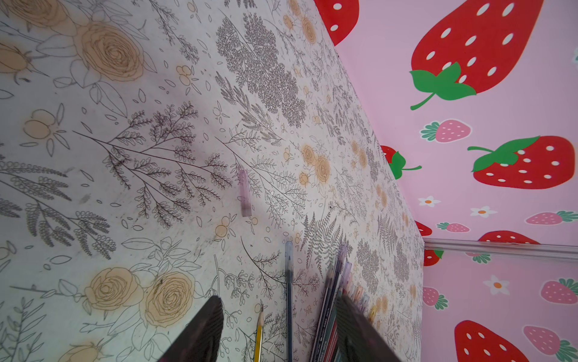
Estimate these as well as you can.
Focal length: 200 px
Q1. How far are the pincers' tips from the yellow pencil at <262, 321>? Tell me briefly.
A1. I'd put it at 152 millimeters.

